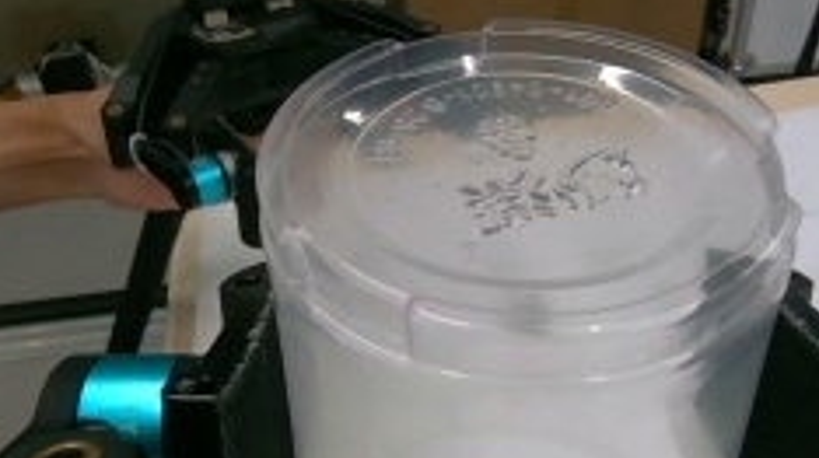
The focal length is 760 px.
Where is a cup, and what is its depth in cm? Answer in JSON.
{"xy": [526, 291], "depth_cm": 6.9}
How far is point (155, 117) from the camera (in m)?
0.26
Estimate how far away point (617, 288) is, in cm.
7.0
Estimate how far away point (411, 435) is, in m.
0.08
